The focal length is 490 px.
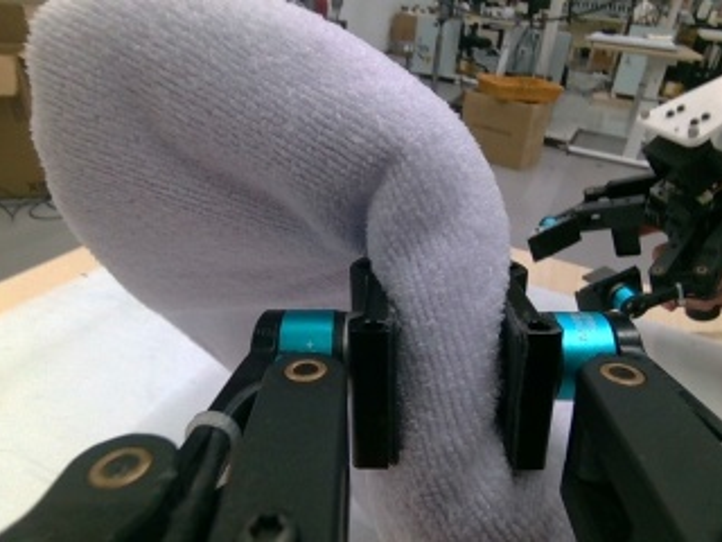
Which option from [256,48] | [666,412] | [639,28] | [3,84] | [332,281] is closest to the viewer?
[666,412]

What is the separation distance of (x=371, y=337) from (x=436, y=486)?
29 millimetres

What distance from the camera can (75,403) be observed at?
291 millimetres

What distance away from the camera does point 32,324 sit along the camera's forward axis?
34.9cm

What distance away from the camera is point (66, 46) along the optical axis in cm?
8.8

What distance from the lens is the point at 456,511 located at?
82mm

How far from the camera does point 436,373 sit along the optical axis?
8.3 cm

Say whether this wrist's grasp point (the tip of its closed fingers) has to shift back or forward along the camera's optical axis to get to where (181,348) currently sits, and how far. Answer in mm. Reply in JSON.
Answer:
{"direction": "forward", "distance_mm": 224}

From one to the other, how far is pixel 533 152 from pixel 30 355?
9.092 ft

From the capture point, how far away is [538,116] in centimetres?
256.3

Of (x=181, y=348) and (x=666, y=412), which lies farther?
(x=181, y=348)

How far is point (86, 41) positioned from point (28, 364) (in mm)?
296

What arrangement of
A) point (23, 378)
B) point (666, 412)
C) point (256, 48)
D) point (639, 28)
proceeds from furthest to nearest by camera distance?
point (639, 28)
point (23, 378)
point (256, 48)
point (666, 412)

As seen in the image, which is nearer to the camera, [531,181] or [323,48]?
[323,48]

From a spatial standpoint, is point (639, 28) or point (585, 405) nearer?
point (585, 405)

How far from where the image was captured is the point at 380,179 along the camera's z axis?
0.09 metres

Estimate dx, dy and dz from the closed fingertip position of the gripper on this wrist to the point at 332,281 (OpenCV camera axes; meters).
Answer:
(-0.022, -0.005, 0.001)

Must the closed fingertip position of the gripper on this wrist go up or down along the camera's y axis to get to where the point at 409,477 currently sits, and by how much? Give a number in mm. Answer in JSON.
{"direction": "down", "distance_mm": 28}

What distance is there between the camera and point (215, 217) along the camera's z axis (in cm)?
10.0

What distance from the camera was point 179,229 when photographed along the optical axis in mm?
103

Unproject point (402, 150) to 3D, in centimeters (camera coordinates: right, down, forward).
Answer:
(0.7, -2.1, 8.5)

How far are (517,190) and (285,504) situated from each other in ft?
8.35

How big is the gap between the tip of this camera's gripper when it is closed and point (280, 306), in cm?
3.8

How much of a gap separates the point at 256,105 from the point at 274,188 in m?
0.01

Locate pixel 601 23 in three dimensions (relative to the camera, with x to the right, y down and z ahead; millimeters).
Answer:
(1829, -1881, 3609)

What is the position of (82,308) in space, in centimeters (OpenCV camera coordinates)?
(-20.4, 2.7, 36.9)

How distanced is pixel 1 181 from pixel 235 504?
2348mm
